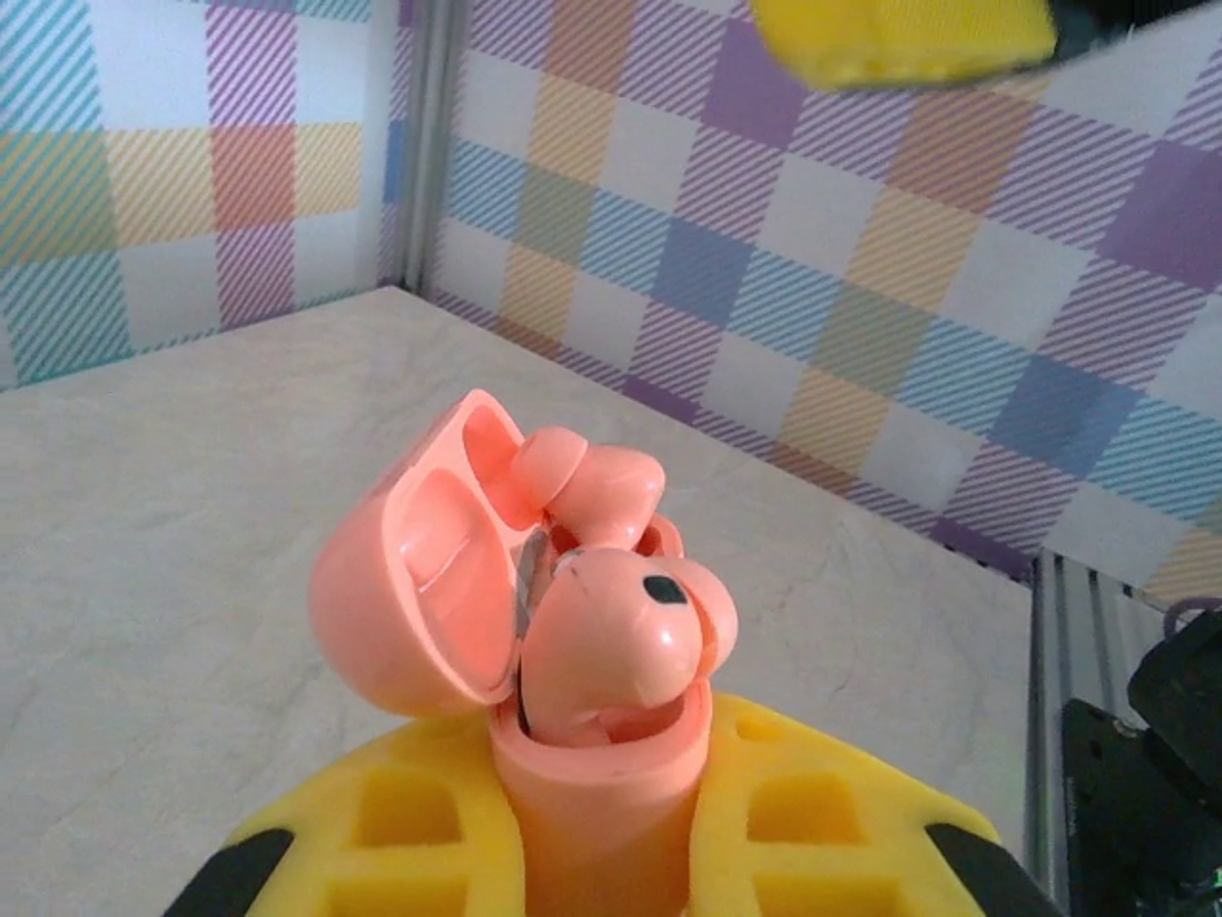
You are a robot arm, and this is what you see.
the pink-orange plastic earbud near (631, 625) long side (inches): 0.8
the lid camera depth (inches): 2.6
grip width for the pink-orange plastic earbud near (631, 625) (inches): 0.6
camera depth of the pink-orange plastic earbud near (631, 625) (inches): 2.4
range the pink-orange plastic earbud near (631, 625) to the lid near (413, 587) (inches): 0.8
